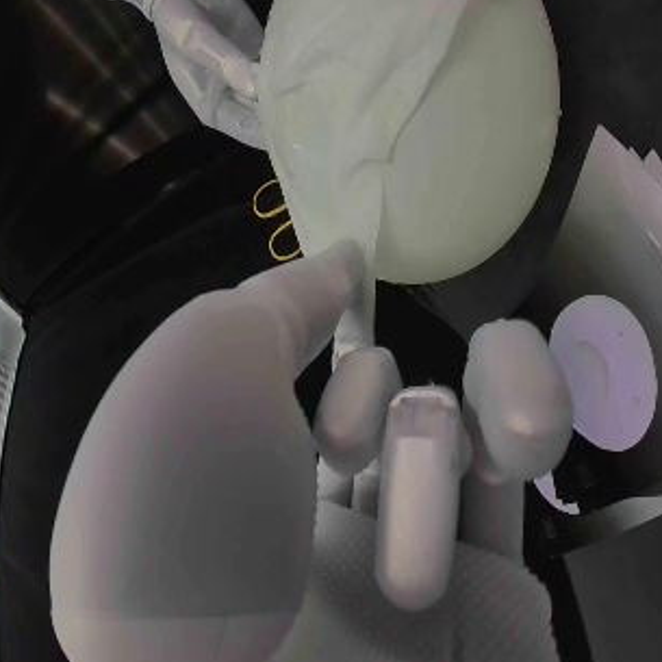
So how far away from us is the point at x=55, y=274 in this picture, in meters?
1.065 meters
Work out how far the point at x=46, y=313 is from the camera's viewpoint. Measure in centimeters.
107.1 centimeters
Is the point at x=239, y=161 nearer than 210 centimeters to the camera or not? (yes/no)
yes
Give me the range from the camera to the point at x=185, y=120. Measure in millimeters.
1013 millimeters
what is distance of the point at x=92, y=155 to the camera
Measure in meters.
0.892 meters
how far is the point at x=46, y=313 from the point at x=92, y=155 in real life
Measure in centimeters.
72.9 centimeters
